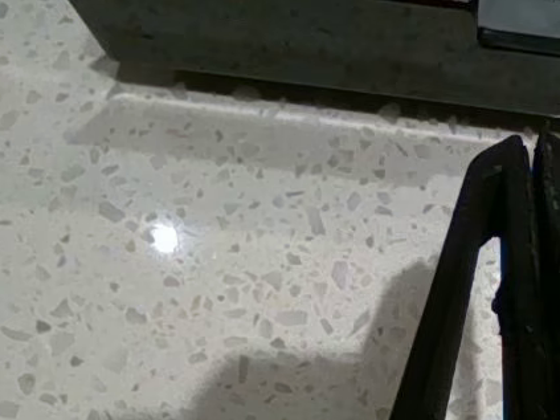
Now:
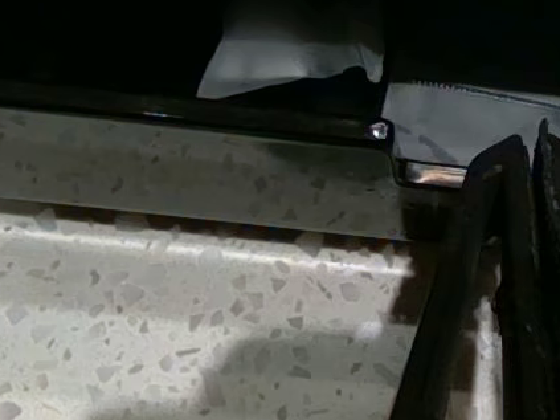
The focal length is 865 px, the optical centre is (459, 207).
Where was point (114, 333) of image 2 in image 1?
[236, 178]
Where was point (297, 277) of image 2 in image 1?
[380, 139]
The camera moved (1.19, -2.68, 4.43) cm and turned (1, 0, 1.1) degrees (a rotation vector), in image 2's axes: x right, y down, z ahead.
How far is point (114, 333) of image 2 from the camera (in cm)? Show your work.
In image 1: (236, 178)
Lens distortion: small
Without the rotation = (236, 178) rotated by (-1, 0, -1.1) degrees = (236, 197)
Shift in y = 197 - 333 = -136 px
Pixels from centre = 197 - 207 = -10 px
Depth = (focal length * move down - pixels from centre * move ahead) / shift = (865 * (-2.68) - (-10) * 4.43) / (-136) = (-2318.2 - (-44.3)) / (-136) = -2273.9 / (-136) = 16.7 cm
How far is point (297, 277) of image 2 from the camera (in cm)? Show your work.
In image 1: (380, 139)
Lens distortion: small
Without the rotation = (380, 139) rotated by (-1, 0, -1.1) degrees = (379, 156)
Shift in y = 156 - 277 = -121 px
Pixels from centre = 156 - 207 = -51 px
Depth = (focal length * move down - pixels from centre * move ahead) / shift = (865 * (-2.68) - (-51) * 4.43) / (-121) = (-2318.2 - (-225.93)) / (-121) = -2092.27 / (-121) = 17.3 cm
